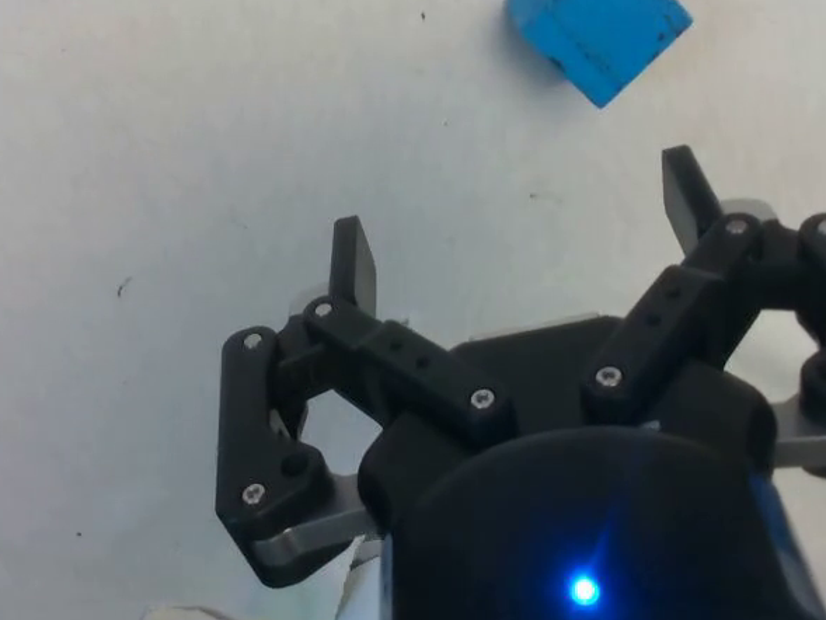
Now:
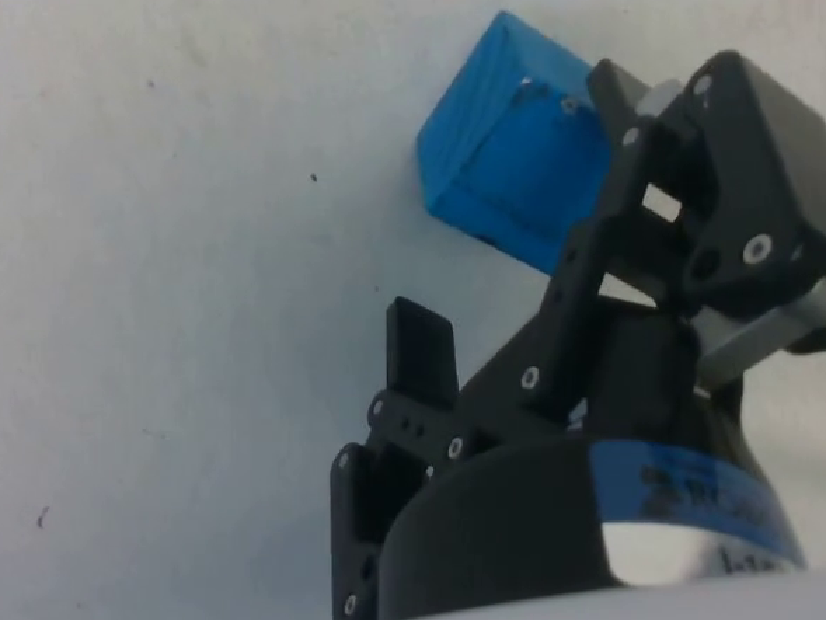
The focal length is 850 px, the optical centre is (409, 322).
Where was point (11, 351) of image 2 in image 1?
[150, 121]
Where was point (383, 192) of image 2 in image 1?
[471, 39]
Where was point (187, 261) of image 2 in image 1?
[309, 69]
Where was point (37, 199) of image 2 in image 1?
out of view
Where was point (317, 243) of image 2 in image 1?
[411, 73]
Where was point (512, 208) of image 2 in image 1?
[580, 39]
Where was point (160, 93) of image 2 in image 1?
out of view
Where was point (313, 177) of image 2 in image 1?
[422, 15]
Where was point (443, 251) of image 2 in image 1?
[504, 100]
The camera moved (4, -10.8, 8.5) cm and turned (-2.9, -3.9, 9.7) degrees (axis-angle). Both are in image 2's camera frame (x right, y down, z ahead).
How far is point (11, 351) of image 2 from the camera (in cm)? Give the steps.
In image 1: (150, 121)
Lens distortion: small
Corrected for the turn = (150, 121) rotated by (2.9, 3.9, -9.7) degrees = (176, 121)
Shift in y = 121 - 351 = -230 px
Pixels from centre = 121 - 322 = -201 px
Depth = (focal length * move down - pixels from centre * move ahead) / shift = (850 * (-10.8) - (-201) * 8.5) / (-230) = (-9180 - (-1708.5)) / (-230) = -7471.5 / (-230) = 32.5 cm
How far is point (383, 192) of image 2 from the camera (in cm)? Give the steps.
In image 1: (471, 39)
Lens distortion: small
Corrected for the turn = (471, 39) rotated by (2.9, 3.9, -9.7) degrees = (477, -23)
Shift in y = -23 - 192 = -215 px
Pixels from centre = -23 - 322 = -345 px
Depth = (focal length * move down - pixels from centre * move ahead) / shift = (850 * (-10.8) - (-345) * 8.5) / (-215) = (-9180 - (-2932.5)) / (-215) = -6247.5 / (-215) = 29.1 cm
